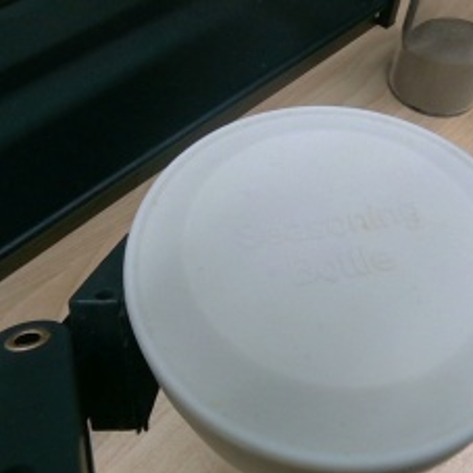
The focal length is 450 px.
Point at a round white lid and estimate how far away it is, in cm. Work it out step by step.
Pixel: (336, 276)
Edge pixels: (250, 118), (426, 468)
Apparent size = sqrt((426 - 250)^2 + (468 - 118)^2) = 392 px
Physical size: about 6.9 cm
Distance = focal length * physical size / apparent size = 450 * 6.9 / 392 = 7.9 cm
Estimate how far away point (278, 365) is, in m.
0.066
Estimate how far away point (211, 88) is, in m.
0.260
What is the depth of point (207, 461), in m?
0.160
